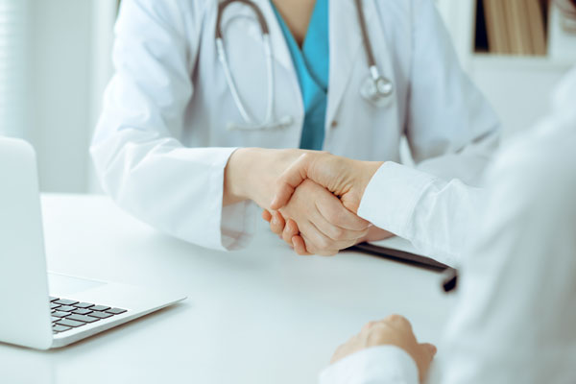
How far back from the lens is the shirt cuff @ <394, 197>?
1.53 m
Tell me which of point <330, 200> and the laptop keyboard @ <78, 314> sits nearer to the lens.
the laptop keyboard @ <78, 314>
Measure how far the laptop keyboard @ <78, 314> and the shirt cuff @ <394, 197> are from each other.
0.49 m
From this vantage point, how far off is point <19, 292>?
1.32 m
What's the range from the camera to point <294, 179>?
1.69 m
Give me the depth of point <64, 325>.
1.37 m
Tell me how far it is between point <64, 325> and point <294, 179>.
0.49 m
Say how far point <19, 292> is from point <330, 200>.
0.55 m
